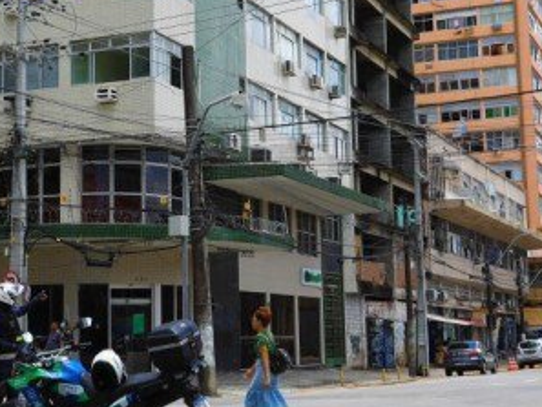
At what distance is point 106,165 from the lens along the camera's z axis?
1360 inches

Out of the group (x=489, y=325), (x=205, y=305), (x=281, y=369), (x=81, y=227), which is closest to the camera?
(x=281, y=369)

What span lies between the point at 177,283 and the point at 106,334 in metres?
2.85

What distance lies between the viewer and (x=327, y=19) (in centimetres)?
5032

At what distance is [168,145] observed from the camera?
34495 mm

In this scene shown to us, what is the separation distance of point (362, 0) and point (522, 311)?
3280 centimetres

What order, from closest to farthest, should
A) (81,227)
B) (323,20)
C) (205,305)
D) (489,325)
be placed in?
1. (205,305)
2. (81,227)
3. (323,20)
4. (489,325)

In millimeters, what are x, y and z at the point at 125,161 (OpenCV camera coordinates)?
(-4551, -1307, 34605)

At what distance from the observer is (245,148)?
39368 mm

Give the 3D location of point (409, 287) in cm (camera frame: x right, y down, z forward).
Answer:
(594, 364, 5035)

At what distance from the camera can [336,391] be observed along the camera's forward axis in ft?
100

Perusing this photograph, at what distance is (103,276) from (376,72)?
2852cm

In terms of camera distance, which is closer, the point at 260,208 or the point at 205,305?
the point at 205,305

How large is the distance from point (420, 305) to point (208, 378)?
68.5ft

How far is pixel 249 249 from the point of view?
39.0 m

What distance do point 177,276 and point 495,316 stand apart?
50778mm

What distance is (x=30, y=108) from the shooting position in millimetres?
34952

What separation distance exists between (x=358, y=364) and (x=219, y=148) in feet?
59.5

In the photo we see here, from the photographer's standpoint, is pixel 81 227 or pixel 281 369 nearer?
pixel 281 369

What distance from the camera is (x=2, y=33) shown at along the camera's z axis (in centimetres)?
3596

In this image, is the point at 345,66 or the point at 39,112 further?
the point at 345,66

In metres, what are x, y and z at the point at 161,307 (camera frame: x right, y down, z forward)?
(-3.57, 3.41, 36.36)

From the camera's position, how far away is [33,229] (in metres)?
33.3
